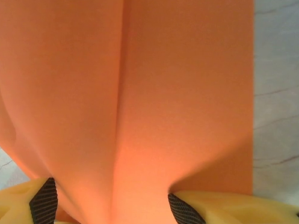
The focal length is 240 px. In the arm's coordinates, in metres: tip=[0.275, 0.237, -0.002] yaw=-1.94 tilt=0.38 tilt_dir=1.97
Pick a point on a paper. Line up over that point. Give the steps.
Paper: at (125, 74)
Where the gripper would land: (118, 188)
Offset right in the picture ≈ 0.004 m
Offset up in the picture ≈ 0.057 m
Picture right, in the arm's axes = (cos(yaw), sin(yaw)) = (cos(-1.94), sin(-1.94)) = (-0.361, -0.933)
Picture up, in the arm's axes = (-sin(yaw), cos(yaw)) = (0.933, -0.361)
Move = offset right × picture right + offset up × picture up = 0.004 × (-0.361, -0.933) + 0.057 × (0.933, -0.361) = (0.052, -0.024) m
Target = tip + move = (0.275, 0.237) + (0.052, -0.024) = (0.327, 0.213) m
Length of the move = √(0.052² + (-0.024)²) = 0.057 m
Lined up before moving (within 0.02 m)? 0.057 ≥ 0.02, so no
